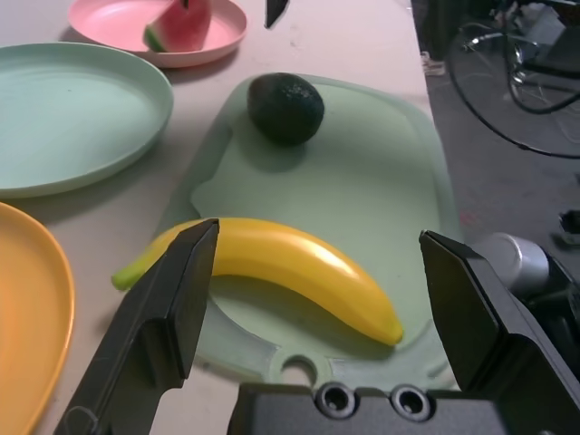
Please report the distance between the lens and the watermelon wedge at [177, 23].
Its depth is about 35.4 centimetres.
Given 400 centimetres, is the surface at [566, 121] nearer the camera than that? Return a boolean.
true
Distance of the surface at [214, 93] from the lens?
The surface at [214, 93] sits about 34.5 centimetres away.
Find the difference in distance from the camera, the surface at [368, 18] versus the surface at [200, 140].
22.8 centimetres, approximately.
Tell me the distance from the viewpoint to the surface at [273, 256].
About 19.2 centimetres.
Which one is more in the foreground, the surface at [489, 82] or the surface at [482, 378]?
Closer: the surface at [482, 378]
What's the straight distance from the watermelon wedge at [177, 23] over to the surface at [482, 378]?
Somewhere around 39.0 centimetres.
